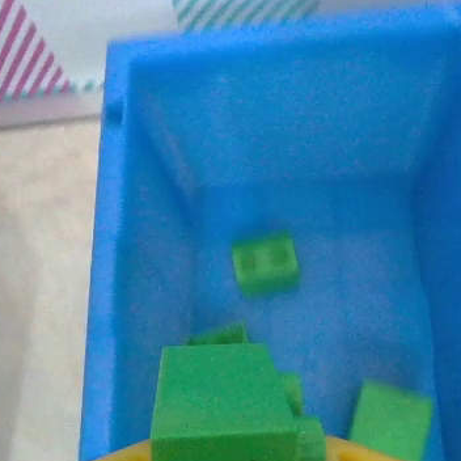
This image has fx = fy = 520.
**Question:** Project the centers of the green lego at pixel column 266, row 267 and the green brick at pixel column 392, row 418 onto the image's horizontal axis. Which end of the resulting interval, left or right, comes from the green brick at pixel column 392, row 418?
**Answer:** right

**Question:** In standard pixel coordinates, does the green brick at pixel column 392, row 418 have a smaller x-coordinate than the green lego at pixel column 266, row 267?
**Answer:** no

